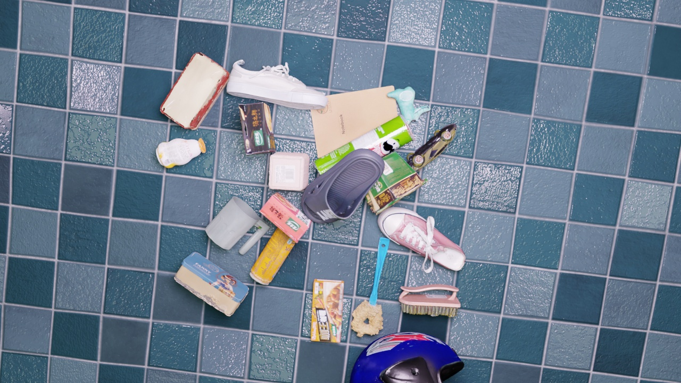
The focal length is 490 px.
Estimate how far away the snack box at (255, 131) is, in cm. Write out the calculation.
Edge pixels: (253, 103), (260, 153)
Actual size ~ 11.7 cm
Apparent size = sqrt((260 - 253)**2 + (153 - 103)**2) = 50 px
Depth = focal length * actual size / apparent size = 490 * 11.7 / 50 = 114.7 cm
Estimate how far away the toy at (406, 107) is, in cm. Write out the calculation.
Edge pixels: (396, 89), (417, 120)
Actual size ~ 9.0 cm
Apparent size = sqrt((417 - 396)**2 + (120 - 89)**2) = 37 px
Depth = focal length * actual size / apparent size = 490 * 9.0 / 37 = 119.2 cm
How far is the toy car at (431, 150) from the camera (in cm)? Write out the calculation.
Edge pixels: (410, 166), (456, 126)
Actual size ~ 14.5 cm
Apparent size = sqrt((456 - 410)**2 + (166 - 126)**2) = 61 px
Depth = focal length * actual size / apparent size = 490 * 14.5 / 61 = 116.5 cm
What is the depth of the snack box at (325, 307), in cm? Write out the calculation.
Edge pixels: (328, 279), (325, 342)
Actual size ~ 15.6 cm
Apparent size = sqrt((328 - 325)**2 + (342 - 279)**2) = 63 px
Depth = focal length * actual size / apparent size = 490 * 15.6 / 63 = 121.3 cm
